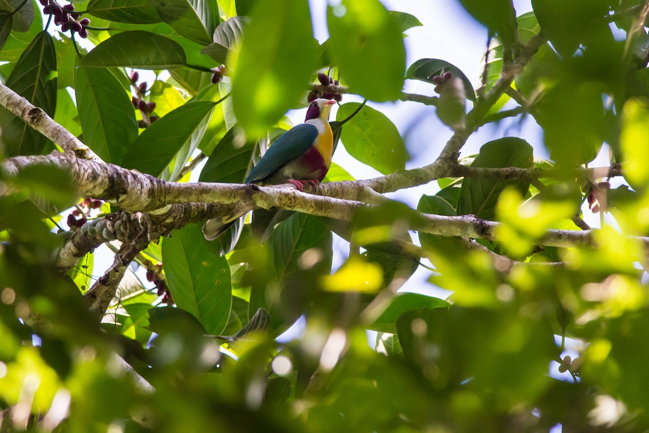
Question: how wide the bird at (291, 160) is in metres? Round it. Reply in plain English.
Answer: The bird at (291, 160) is roughly 0.1m across.

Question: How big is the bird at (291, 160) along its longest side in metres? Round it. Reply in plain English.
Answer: Taking its longest dimension, the bird at (291, 160) measures about 0.3m.

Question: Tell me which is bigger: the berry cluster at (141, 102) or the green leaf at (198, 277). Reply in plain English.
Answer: Of the berry cluster at (141, 102) and the green leaf at (198, 277), the object with the longer maximum extent is the green leaf.

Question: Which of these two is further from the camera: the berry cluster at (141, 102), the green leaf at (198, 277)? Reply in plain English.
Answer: In terms of distance to the camera, between the berry cluster at (141, 102) and the green leaf at (198, 277) the larger belongs to the berry cluster.

